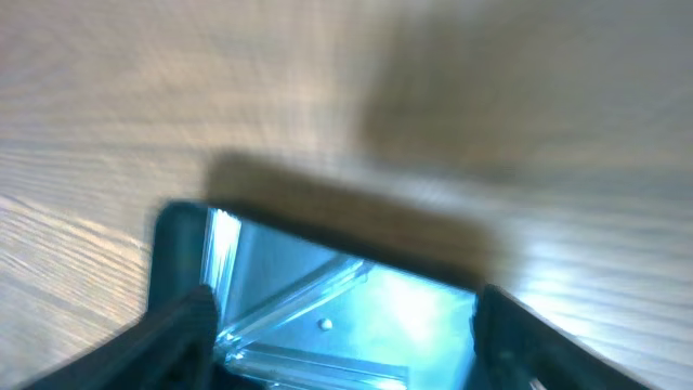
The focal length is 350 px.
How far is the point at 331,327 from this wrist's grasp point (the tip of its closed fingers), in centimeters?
12.2

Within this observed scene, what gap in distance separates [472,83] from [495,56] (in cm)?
1.6

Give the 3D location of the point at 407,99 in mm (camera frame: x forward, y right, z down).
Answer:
(183, 31, -52)

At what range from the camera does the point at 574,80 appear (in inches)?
6.26

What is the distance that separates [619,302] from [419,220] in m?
0.10

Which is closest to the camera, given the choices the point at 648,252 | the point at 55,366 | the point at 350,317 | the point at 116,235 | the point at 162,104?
the point at 648,252

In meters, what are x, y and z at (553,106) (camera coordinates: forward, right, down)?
(0.163, 0.096, -0.043)

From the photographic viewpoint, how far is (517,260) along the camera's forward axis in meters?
0.18

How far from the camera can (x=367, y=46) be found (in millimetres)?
185

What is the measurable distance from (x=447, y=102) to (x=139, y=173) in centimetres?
20.7

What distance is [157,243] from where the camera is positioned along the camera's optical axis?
19.6cm

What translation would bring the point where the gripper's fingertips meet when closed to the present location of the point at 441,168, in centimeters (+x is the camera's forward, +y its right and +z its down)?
(8.3, 4.8, -4.5)

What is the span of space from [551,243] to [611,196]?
0.03 meters

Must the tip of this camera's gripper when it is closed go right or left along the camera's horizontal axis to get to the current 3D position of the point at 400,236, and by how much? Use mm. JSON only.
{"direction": "right", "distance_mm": 28}

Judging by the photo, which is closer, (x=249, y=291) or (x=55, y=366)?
(x=249, y=291)

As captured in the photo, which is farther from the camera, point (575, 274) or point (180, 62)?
point (180, 62)

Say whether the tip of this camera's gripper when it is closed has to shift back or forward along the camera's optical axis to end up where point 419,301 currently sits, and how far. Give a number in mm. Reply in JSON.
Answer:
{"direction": "forward", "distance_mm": 94}

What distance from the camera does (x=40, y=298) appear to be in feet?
0.96

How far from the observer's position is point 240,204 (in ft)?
0.72

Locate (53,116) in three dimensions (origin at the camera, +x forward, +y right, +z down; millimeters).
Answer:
(261, -218, -61)

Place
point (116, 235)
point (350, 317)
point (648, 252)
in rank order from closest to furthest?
point (648, 252), point (350, 317), point (116, 235)

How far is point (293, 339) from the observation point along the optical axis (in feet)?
0.71

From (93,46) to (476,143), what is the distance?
259 millimetres

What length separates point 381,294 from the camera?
19.8 cm

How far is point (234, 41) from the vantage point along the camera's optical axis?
0.681 feet

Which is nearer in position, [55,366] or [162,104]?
[162,104]

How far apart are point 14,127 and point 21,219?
2.92 inches
